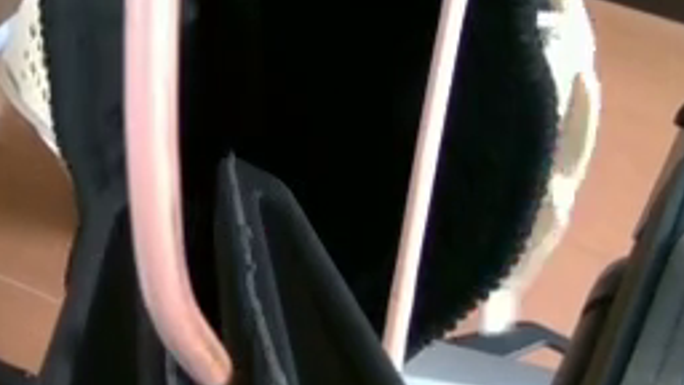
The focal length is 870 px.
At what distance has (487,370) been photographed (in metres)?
0.98

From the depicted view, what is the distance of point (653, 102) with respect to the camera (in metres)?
1.56

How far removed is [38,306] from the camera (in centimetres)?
123.2

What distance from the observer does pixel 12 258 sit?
1264 mm

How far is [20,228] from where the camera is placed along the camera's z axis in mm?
1287

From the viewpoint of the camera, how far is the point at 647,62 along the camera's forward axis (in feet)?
5.24

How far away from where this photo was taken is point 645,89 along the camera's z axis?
1574 millimetres
